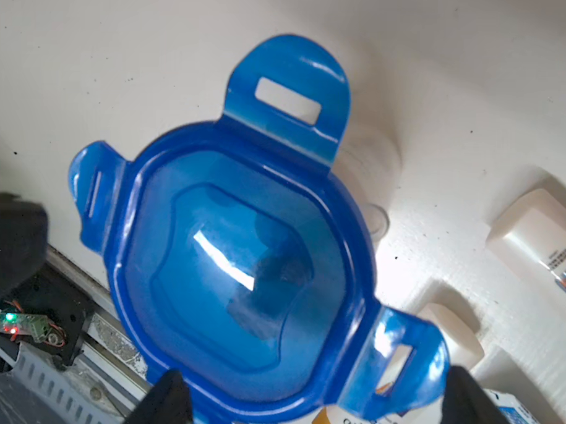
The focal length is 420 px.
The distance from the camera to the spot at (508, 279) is 23.6 cm.
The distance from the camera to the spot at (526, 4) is 19.6 cm.
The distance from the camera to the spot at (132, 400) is 35.9 cm.
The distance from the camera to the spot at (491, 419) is 8.1 cm.
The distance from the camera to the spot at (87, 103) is 30.3 cm.
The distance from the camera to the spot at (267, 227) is 11.1 cm.
